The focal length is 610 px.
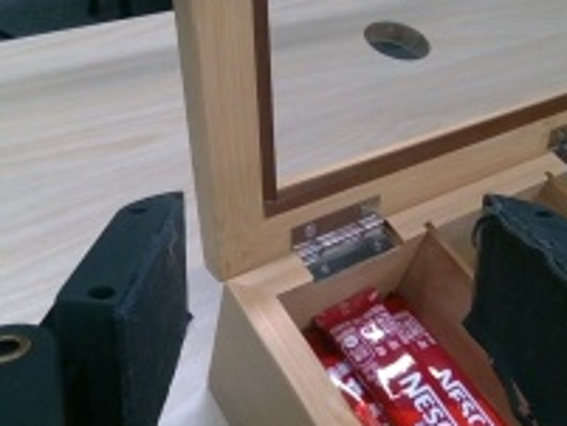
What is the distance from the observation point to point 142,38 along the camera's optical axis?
40.1cm

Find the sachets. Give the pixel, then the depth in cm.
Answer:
(433, 416), 19.5 cm

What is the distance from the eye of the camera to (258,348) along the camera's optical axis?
18.9cm

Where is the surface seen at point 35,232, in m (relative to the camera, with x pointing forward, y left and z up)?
(0.285, 0.116, -0.009)

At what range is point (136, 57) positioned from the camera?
0.385m

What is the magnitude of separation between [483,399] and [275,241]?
0.095 m

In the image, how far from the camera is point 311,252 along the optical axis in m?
0.210

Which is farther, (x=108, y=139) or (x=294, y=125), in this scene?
(x=108, y=139)

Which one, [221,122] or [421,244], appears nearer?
[221,122]

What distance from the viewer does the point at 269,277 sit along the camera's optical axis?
199 millimetres

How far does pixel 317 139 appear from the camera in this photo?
0.208 meters

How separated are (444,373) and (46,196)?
0.204m

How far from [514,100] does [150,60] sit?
22.8 centimetres

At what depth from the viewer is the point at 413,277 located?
0.237m

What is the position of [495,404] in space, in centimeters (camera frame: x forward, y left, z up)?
(21.9, -7.6, -6.9)

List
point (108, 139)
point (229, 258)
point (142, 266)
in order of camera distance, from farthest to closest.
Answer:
point (108, 139)
point (229, 258)
point (142, 266)

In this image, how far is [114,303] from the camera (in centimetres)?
7.2

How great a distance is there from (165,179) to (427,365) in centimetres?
17.1
